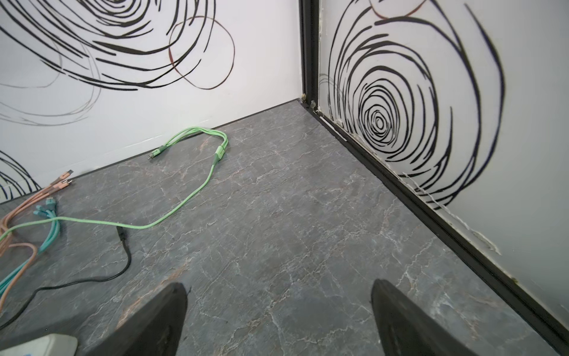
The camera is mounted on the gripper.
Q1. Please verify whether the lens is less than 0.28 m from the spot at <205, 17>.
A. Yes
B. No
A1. B. No

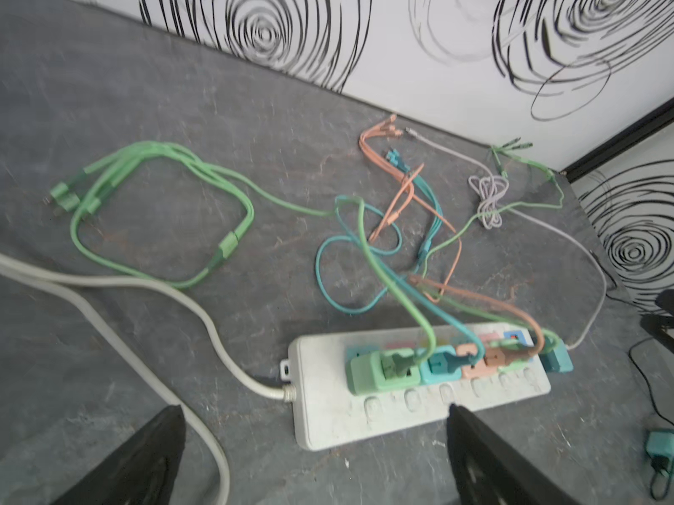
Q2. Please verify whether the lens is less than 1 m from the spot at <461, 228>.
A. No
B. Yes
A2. B. Yes

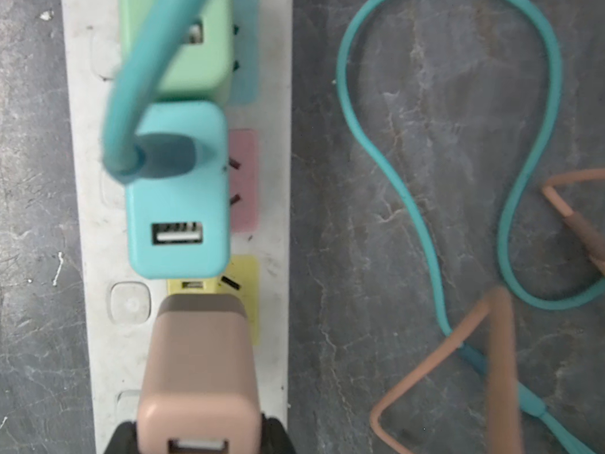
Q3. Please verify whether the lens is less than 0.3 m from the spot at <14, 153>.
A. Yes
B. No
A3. A. Yes

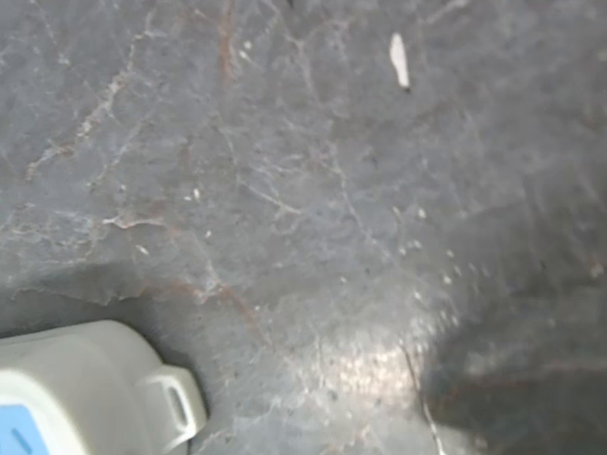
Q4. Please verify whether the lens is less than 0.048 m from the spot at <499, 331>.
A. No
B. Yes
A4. A. No

